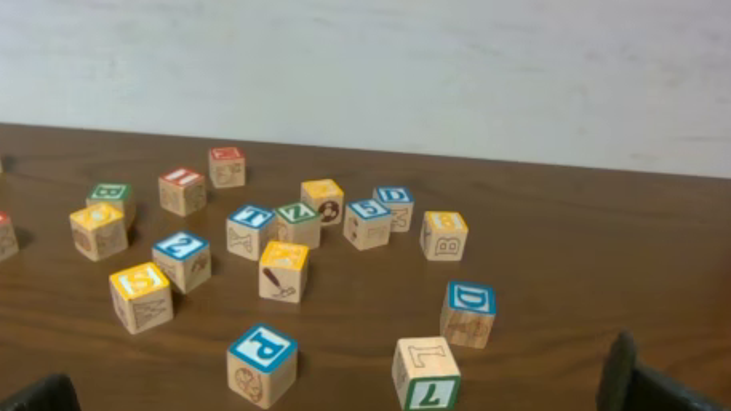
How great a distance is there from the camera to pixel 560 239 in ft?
1.643

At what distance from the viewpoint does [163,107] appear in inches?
23.55

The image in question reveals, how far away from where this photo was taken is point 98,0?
538 millimetres

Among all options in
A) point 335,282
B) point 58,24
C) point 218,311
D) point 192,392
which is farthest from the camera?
point 58,24

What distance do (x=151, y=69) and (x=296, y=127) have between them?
176 mm

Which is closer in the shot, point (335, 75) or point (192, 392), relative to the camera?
point (192, 392)

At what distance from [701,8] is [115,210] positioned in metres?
0.629

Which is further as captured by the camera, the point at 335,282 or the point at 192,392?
the point at 335,282

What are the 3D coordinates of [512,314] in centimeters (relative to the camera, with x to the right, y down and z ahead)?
(11.0, 8.2, 39.4)

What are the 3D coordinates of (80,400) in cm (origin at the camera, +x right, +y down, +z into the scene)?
(-16.1, 11.0, 27.8)

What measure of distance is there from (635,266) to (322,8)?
39.8cm

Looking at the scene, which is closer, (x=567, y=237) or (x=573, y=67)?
(x=567, y=237)

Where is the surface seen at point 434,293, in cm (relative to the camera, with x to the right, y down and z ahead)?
(5.3, 6.8, 40.4)

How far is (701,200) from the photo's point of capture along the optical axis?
24.28 inches

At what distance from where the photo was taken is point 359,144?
636mm

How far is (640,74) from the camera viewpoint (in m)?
0.616

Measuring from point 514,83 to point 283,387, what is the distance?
17.88 inches

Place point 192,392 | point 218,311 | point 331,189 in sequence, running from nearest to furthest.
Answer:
point 192,392, point 218,311, point 331,189

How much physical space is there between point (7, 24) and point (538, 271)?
23.57 inches

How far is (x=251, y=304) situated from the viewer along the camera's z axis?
36.6 cm

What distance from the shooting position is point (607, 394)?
0.095 meters

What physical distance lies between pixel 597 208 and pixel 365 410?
1.260 feet

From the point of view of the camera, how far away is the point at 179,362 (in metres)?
0.312
